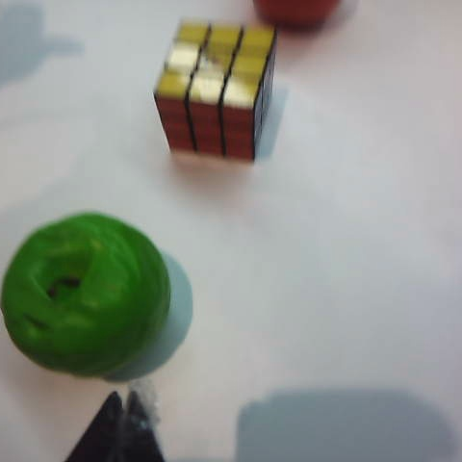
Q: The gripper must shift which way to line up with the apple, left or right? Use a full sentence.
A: The apple is positioned to the gripper's left.
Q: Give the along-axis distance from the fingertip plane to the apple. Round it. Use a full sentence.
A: Only counting the approach direction, the apple is forward of the fingertip plane by 0.08 m.
